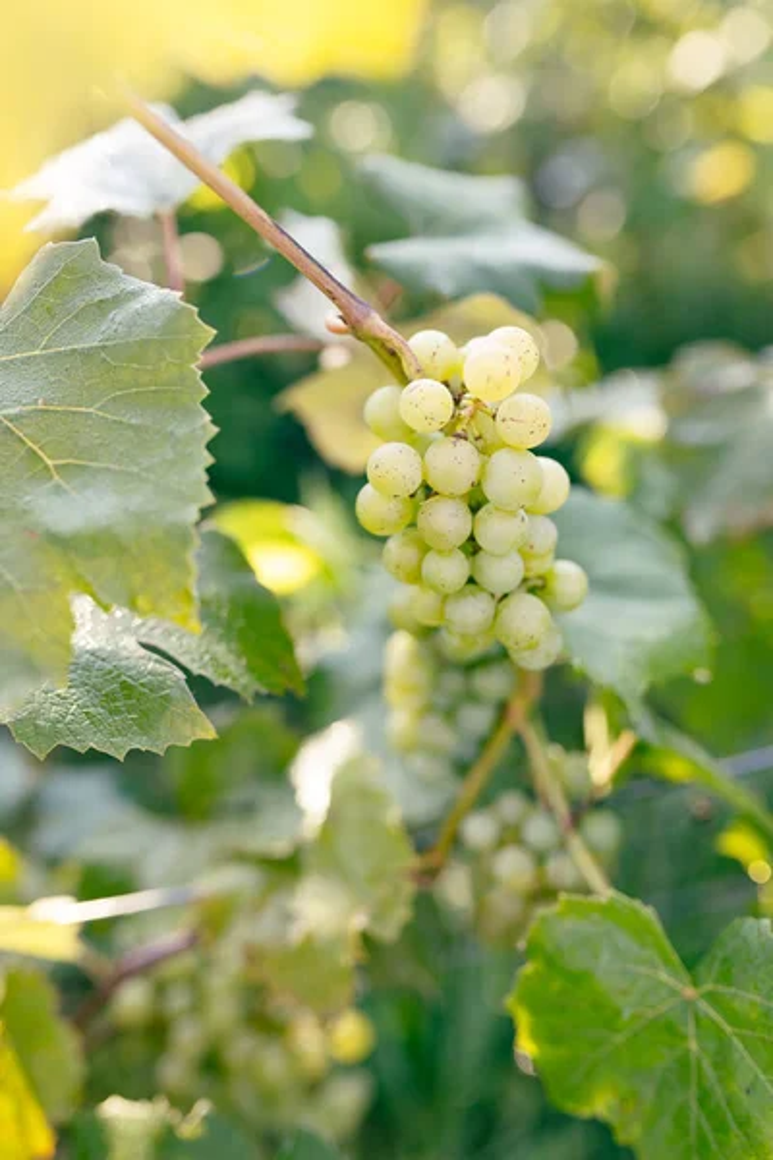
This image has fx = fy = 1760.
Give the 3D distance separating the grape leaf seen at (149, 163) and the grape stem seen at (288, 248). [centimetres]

15.6 cm.

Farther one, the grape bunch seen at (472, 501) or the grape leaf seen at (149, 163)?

The grape leaf.

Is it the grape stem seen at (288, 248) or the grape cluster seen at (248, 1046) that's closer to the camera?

The grape stem.

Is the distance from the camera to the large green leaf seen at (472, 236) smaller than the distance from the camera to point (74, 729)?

No.

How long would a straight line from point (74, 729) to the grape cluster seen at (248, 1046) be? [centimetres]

26.5 cm.

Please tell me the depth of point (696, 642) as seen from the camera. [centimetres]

63.4 cm.

